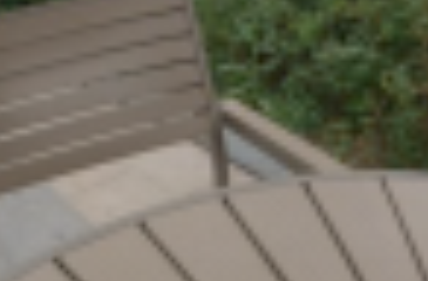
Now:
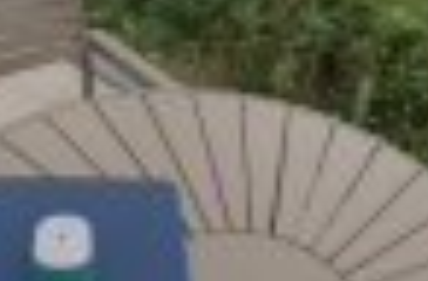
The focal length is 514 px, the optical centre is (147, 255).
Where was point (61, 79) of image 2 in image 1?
[194, 168]
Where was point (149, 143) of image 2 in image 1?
[325, 271]
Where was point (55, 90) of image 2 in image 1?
[188, 181]
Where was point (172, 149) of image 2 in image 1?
out of view
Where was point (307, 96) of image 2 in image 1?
out of view
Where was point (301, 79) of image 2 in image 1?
out of view
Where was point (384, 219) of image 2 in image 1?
out of view
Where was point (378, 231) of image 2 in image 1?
out of view
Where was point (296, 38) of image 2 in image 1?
out of view
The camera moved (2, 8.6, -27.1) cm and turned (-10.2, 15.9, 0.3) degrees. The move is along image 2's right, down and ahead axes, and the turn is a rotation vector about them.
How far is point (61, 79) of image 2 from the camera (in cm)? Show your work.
In image 1: (194, 168)
Lens distortion: too large to triangulate
Depth by eye ≈ 205.2 cm
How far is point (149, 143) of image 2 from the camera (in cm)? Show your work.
In image 1: (325, 271)
Lens distortion: too large to triangulate
Depth by eye ≈ 62.3 cm
